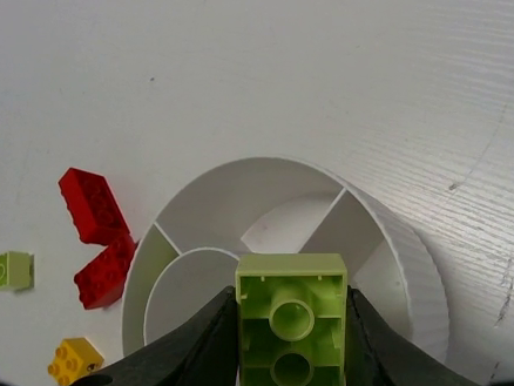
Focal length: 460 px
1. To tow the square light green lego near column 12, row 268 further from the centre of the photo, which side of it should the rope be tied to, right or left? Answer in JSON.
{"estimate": "left"}
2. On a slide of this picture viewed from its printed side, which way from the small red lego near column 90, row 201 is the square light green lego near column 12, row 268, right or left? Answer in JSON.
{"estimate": "left"}
